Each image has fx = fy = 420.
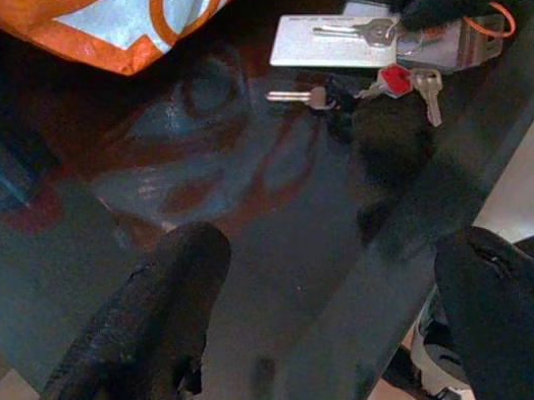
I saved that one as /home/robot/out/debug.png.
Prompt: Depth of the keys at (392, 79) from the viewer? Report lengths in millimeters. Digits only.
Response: 240

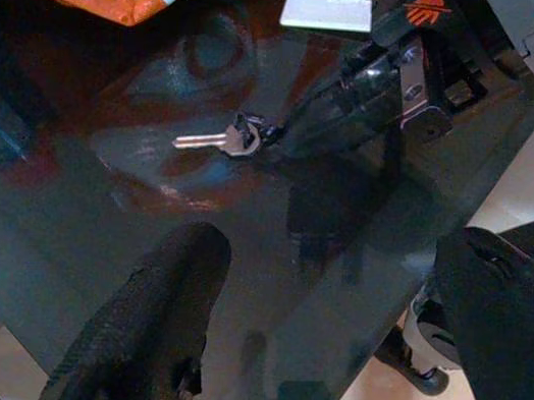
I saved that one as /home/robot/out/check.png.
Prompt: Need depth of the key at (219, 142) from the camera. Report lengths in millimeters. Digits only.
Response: 229

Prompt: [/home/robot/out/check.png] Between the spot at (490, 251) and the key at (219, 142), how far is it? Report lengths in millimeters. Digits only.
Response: 171

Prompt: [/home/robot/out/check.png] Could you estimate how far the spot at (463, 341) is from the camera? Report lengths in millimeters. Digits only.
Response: 81

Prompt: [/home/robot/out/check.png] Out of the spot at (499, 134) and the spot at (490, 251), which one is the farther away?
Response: spot at (499, 134)

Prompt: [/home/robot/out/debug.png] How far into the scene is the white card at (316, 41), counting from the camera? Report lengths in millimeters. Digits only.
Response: 265

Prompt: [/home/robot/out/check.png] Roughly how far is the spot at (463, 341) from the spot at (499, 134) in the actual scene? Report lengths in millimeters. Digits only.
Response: 184

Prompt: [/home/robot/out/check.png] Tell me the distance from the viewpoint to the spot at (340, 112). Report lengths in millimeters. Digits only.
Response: 163

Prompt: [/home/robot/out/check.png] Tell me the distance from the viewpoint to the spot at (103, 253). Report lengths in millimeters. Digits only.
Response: 208

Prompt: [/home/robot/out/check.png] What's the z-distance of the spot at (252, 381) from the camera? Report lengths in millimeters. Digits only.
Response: 181

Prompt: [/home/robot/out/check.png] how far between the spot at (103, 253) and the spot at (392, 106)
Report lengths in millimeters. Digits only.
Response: 152

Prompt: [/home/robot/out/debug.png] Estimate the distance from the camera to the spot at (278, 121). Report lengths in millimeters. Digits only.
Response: 251

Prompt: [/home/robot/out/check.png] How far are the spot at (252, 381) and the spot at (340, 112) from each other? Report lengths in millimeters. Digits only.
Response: 122

